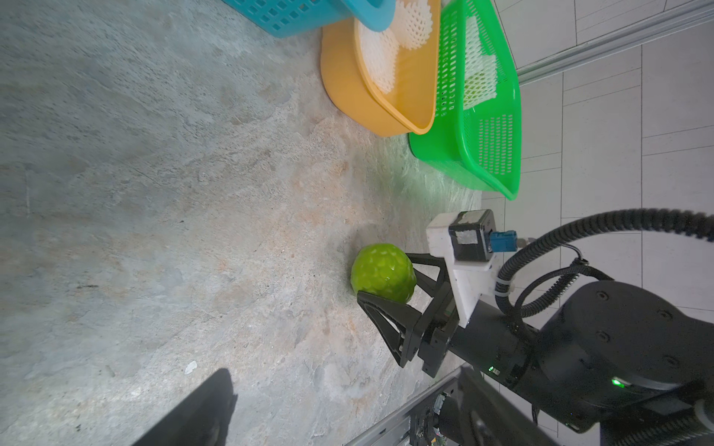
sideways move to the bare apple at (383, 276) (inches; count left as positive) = -1.5
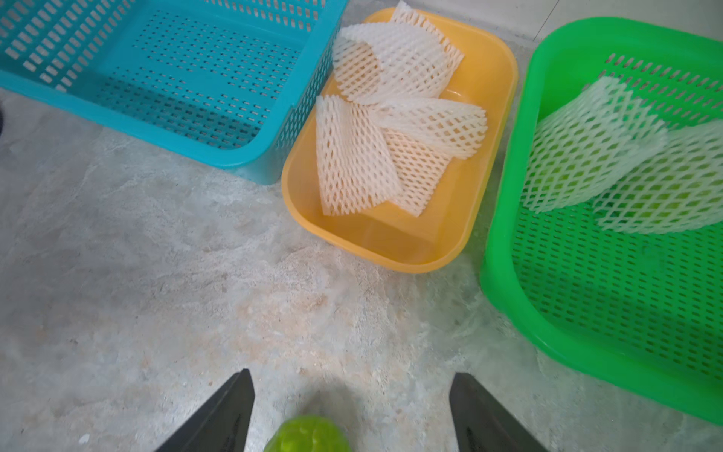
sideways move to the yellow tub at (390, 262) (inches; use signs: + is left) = -1.2
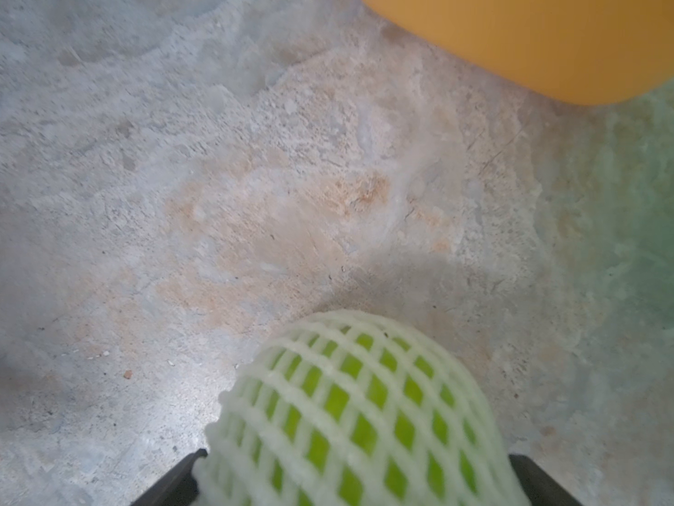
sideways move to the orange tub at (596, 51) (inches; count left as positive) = -2.7
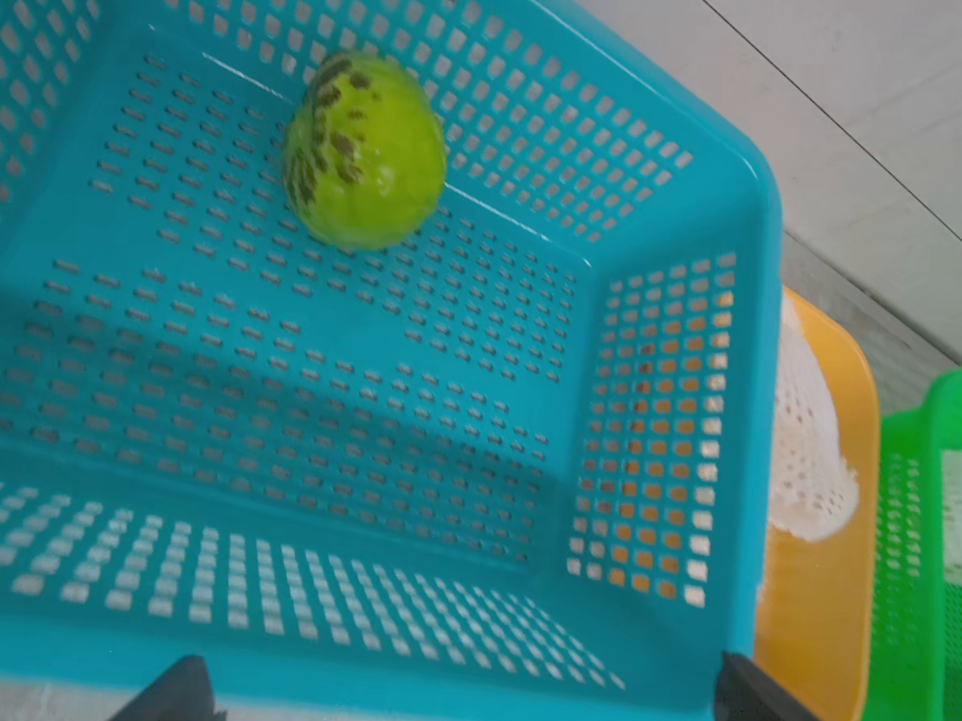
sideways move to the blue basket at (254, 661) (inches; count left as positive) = +2.2
